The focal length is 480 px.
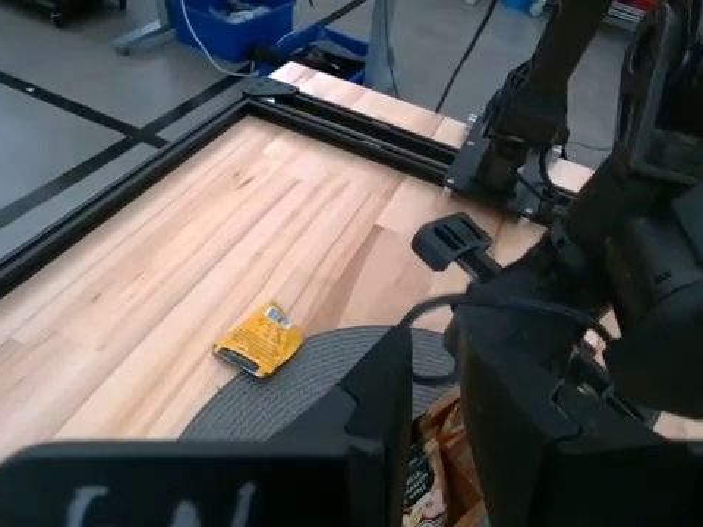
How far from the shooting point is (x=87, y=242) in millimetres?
502

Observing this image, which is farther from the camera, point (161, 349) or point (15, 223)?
point (15, 223)

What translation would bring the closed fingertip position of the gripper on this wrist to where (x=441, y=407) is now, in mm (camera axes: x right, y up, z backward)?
(46, -85, -231)

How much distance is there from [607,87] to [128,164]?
3051mm

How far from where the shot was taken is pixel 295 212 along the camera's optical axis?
57.0 cm

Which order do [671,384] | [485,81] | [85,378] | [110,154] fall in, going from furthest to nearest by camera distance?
1. [485,81]
2. [110,154]
3. [85,378]
4. [671,384]

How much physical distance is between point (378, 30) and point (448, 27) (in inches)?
64.22

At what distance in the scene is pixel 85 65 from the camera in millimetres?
2425

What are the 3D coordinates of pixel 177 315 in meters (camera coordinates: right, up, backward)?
(-0.159, -0.048, -0.452)

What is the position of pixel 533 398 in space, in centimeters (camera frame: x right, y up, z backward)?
(2.7, -2.0, -6.7)

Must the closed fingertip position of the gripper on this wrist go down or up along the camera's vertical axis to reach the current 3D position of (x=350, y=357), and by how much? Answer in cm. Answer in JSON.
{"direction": "down", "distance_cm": 6.7}

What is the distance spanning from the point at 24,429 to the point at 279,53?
231.8 centimetres

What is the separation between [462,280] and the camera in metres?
0.52

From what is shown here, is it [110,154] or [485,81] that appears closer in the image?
[110,154]

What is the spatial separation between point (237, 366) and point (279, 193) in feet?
0.80

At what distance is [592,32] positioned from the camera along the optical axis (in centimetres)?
42.5

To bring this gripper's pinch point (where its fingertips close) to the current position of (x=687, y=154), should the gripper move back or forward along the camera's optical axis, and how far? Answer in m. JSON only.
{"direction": "forward", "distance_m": 0.069}

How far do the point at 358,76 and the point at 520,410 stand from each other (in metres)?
2.44

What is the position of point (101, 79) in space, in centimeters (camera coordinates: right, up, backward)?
(-117.6, 87.1, -235.0)

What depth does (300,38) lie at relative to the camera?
8.288 feet

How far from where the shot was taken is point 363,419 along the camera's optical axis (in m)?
0.06

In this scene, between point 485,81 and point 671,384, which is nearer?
point 671,384

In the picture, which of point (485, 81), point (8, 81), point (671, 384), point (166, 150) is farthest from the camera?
point (485, 81)

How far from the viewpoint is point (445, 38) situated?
10.789 feet

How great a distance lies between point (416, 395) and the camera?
0.42 metres

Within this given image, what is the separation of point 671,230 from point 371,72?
2293 millimetres

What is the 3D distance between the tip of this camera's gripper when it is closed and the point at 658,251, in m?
0.12
